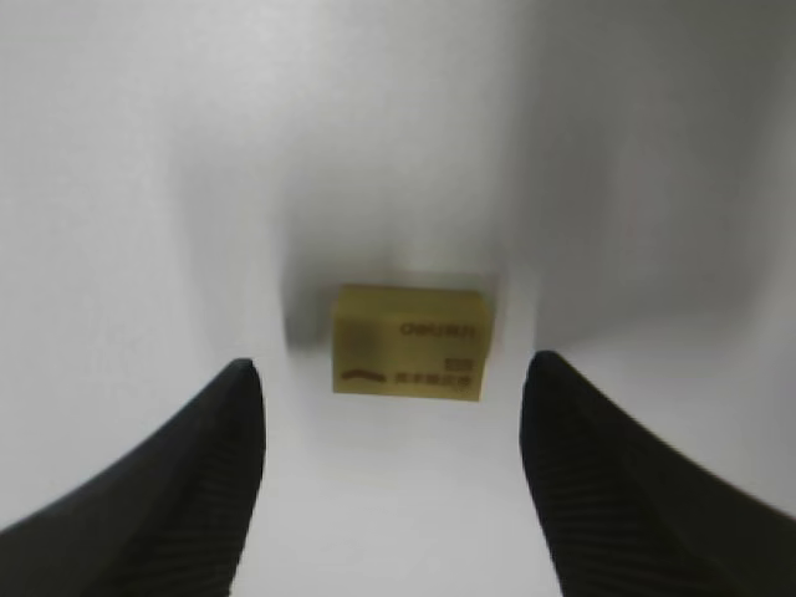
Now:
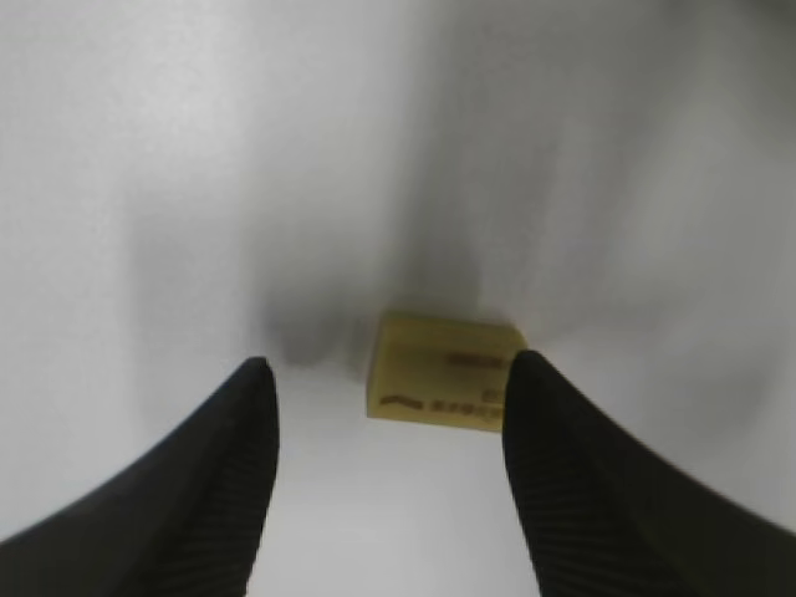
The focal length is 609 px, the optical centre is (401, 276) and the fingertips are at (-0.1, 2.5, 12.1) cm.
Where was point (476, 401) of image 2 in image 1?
[441, 370]
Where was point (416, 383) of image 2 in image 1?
[376, 357]
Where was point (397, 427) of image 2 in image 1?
[362, 399]
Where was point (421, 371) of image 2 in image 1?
[375, 344]
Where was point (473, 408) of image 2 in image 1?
[438, 378]
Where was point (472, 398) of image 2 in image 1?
[435, 368]
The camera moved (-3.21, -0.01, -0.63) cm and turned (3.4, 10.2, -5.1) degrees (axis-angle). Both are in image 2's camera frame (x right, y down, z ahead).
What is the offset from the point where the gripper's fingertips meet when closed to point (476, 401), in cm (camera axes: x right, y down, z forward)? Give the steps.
In image 1: (441, 370)
Lens distortion: small
With the camera's turn undone = (441, 370) rotated by (-3.4, -10.2, 5.1) degrees = (322, 406)
Parallax in x = 322 - 476 = -154 px
Pixels from centre = 322 - 401 = -79 px
Depth = (focal length * move right - pixels from centre * move ahead) / parallax = (609 * (-3.21) - (-79) * (-0.63)) / (-154) = (-1954.89 - 49.77) / (-154) = -2004.66 / (-154) = 13.0 cm
Right of the camera = (x - centre x) * depth / focal length = (476 - 401) * 13.0 / 609 = 1.6 cm
Down from the camera = (y - centre y) * depth / focal length = (401 - 276) * 13.0 / 609 = 2.7 cm
From the fingertips = (right, down, depth) - fingertips = (1.6, 2.7, 13.0) - (-0.1, 2.5, 12.1) = (1.7, 0.2, 0.9) cm
Is that point where the fingertips would close? maybe
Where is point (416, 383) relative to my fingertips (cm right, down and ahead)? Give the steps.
In image 1: (376, 357)
Lens distortion: small
With the camera's turn undone = (376, 357) rotated by (-3.4, -10.2, 5.1) degrees = (256, 389)
Parallax in x = 256 - 416 = -160 px
Pixels from centre = 256 - 401 = -145 px
Depth = (focal length * move right - pixels from centre * move ahead) / parallax = (609 * (-3.21) - (-145) * (-0.63)) / (-160) = (-1954.89 - 91.35) / (-160) = -2046.24 / (-160) = 12.8 cm
Right of the camera = (x - centre x) * depth / focal length = (416 - 401) * 12.8 / 609 = 0.3 cm
Down from the camera = (y - centre y) * depth / focal length = (383 - 276) * 12.8 / 609 = 2.2 cm
From the fingertips = (right, down, depth) - fingertips = (0.3, 2.2, 12.8) - (-0.1, 2.5, 12.1) = (0.4, -0.3, 0.7) cm
Is that point where the fingertips would close? maybe
